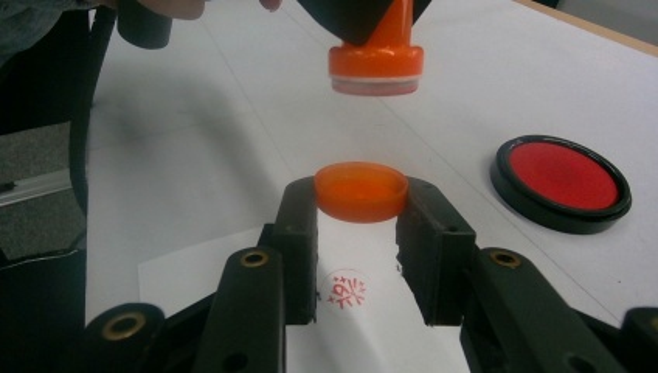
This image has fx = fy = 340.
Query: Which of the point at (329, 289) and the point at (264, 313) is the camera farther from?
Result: the point at (329, 289)
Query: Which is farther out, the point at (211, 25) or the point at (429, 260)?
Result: the point at (211, 25)
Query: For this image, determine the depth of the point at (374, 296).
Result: 5.7 in
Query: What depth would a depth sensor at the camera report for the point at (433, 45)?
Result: 13.0 in
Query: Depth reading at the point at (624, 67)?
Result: 12.2 in
